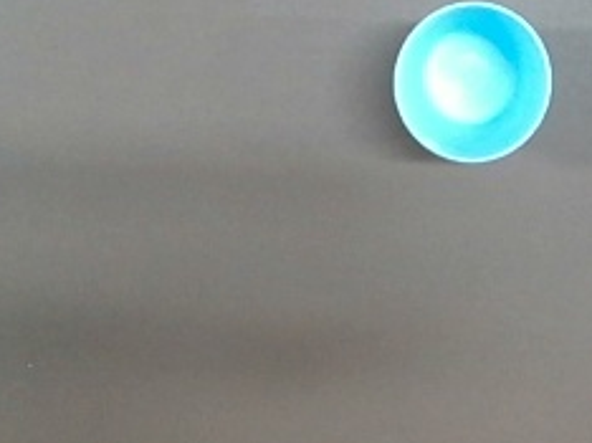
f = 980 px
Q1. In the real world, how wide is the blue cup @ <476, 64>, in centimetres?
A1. Around 8.1 cm, I'd say.

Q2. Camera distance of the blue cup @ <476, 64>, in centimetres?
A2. Looks like 53.9 cm.

